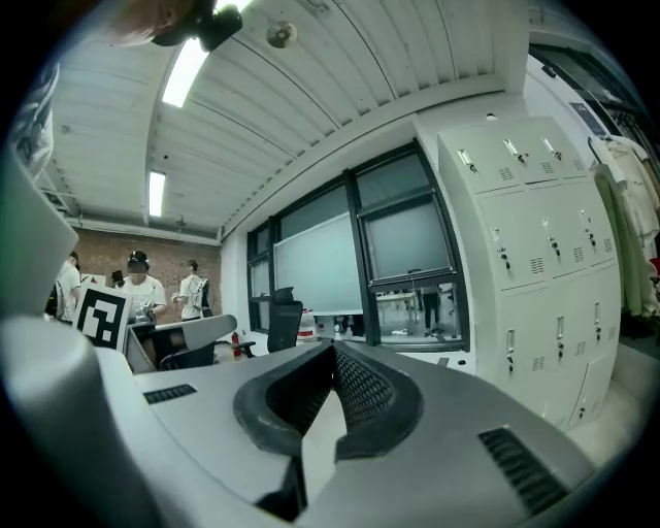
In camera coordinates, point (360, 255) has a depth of 158.7 cm.
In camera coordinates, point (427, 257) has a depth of 131.6 cm.
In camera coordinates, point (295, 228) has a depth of 245.9 cm.
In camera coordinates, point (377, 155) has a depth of 160.5 cm.
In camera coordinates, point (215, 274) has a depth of 320.1 cm.
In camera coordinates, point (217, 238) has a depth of 314.5 cm.
